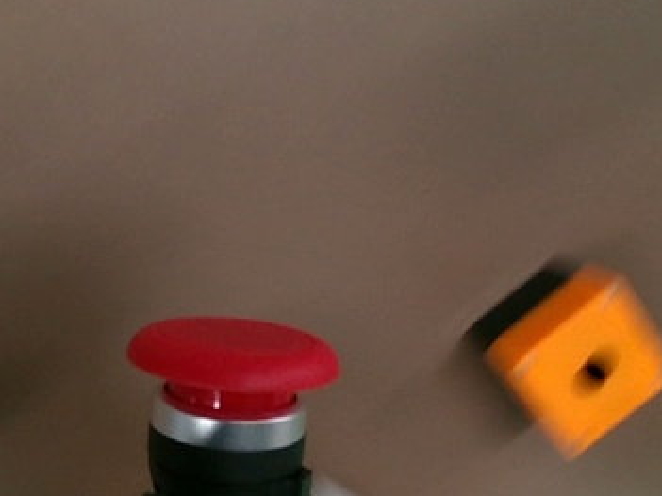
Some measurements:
I'd like the distance from the camera to point 200,385. Give it in inches. Answer in JSON. -> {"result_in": 4.9}
I'd like the distance from the camera to point 49,206. Give it in inches. Answer in JSON. -> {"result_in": 15.3}
I'd like the distance from the camera to point 576,219. Give it in inches. Answer in JSON. -> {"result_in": 18.5}
I'd like the distance from the camera to point 304,283. Give it in inches. Answer in JSON. -> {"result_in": 17.1}
